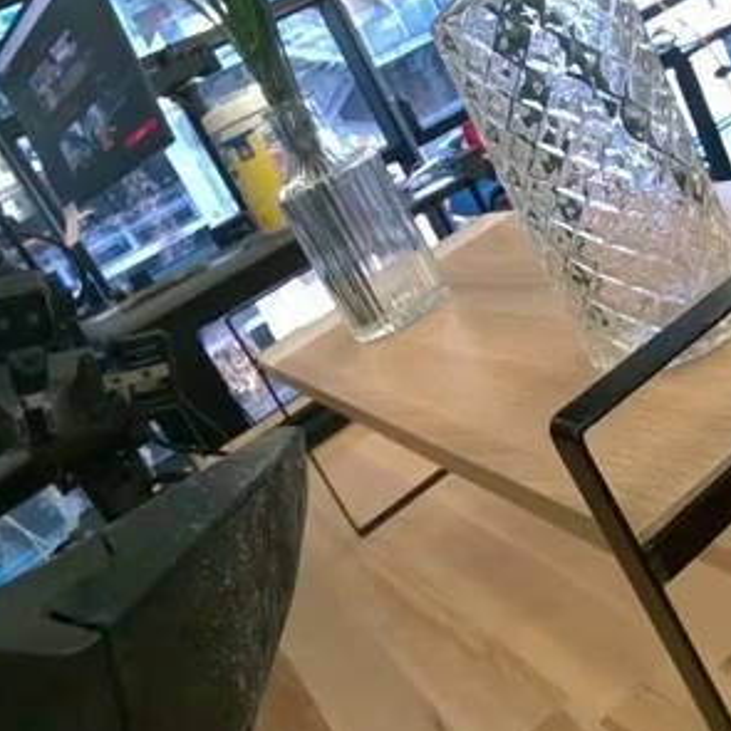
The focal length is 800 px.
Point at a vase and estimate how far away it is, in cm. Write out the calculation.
Location: (543, 45)
Edges: (491, 163), (666, 81)
Span in pixels = √((666 − 491)² + (163 − 81)²) = 193 px
True span ≈ 5.6 cm
Depth = focal length × true span ÷ span in pixels = 800 × 5.6 ÷ 193 = 23.2 cm
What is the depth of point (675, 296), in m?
0.234
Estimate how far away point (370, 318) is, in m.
0.430
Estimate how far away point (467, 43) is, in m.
0.233
